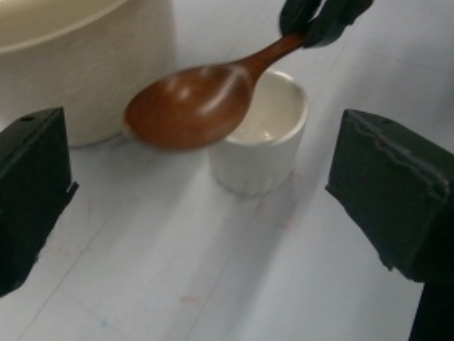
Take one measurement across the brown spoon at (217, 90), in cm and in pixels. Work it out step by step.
True span ≈ 3.3 cm
Opposite edges: (209, 67), (231, 131)
Span in the image = √((231 - 209)² + (131 - 67)²) = 68 px
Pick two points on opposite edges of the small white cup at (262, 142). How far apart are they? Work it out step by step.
True span ≈ 8.3 cm
Opposite edges: (229, 189), (301, 89)
Span in the image = √((301 - 229)² + (189 - 89)²) = 123 px
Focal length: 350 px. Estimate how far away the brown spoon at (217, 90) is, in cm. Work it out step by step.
Distance = focal length · true span / span in the image = 350 · 3.3 / 68 = 17.0 cm
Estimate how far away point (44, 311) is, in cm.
23.3
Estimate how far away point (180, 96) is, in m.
0.16
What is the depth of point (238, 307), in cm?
21.9
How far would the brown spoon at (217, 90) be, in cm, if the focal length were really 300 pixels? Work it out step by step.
Distance = focal length · true span / span in the image = 300 · 3.3 / 68 = 14.6 cm
